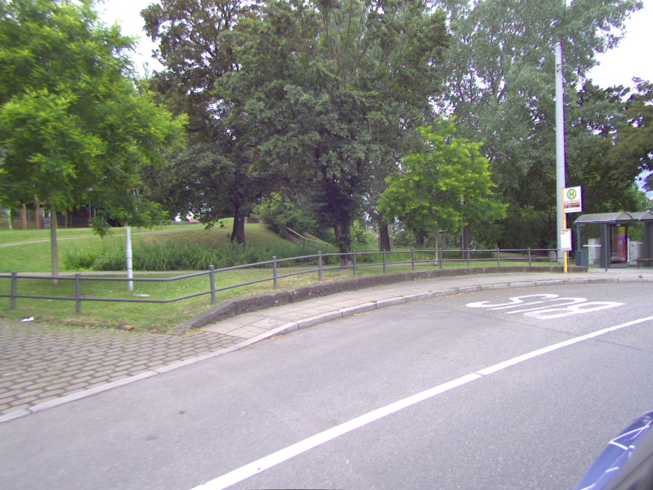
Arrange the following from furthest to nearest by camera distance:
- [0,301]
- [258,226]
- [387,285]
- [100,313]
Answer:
[258,226] → [387,285] → [0,301] → [100,313]

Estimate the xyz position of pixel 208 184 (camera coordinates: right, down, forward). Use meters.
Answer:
(-6.94, -3.39, 23.24)

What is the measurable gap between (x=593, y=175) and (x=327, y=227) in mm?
32662

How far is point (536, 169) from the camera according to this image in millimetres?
32107

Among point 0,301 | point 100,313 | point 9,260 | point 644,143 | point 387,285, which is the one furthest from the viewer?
point 644,143

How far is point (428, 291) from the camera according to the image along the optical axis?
34.2 feet

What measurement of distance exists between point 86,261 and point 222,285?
11389 millimetres

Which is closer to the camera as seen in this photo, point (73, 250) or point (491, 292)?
point (491, 292)

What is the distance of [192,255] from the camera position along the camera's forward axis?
1845cm

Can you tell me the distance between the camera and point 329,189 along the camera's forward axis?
12881 millimetres

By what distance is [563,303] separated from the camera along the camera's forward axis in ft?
32.3

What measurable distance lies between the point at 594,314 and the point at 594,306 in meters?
1.03

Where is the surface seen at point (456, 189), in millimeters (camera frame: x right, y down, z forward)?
(5794, -2397, 18695)

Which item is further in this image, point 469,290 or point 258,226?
point 258,226

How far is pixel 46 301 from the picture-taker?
7878 millimetres

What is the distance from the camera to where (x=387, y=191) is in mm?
20007

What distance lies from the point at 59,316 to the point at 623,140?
28.1 meters

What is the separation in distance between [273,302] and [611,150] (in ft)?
92.0

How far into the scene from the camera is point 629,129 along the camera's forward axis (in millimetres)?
26156

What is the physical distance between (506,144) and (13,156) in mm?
25380

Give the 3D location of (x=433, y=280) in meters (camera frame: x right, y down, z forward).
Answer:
(3.26, 1.05, 12.76)

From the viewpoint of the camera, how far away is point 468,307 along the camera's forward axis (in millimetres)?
8959

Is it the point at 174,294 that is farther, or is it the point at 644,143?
the point at 644,143
